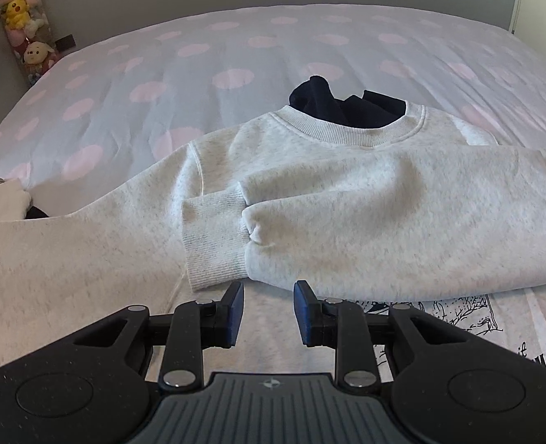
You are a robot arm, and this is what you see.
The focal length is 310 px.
Where along the depth axis is the dark garment @ x=343, y=104, counting from the camera? [millimetres] Leave out the unit.
334
how far between the ribbed cuff @ x=212, y=240 and the bed cover @ x=186, y=63
[millimetres] Leave out the unit.
437
If you measured from the camera, would the ribbed cuff @ x=212, y=240 or the bed cover @ x=186, y=63 be closer?
ribbed cuff
the camera and the surface at x=67, y=122 more than 900 mm apart? True or false?
false
For the surface at x=473, y=348 and the light grey sweatshirt @ x=351, y=208, whose distance to the camera is larger?
light grey sweatshirt @ x=351, y=208
How far do you reckon the light grey sweatshirt @ x=351, y=208 is from the dark garment @ x=343, y=104? [millimetres] Leave out the unit.
152
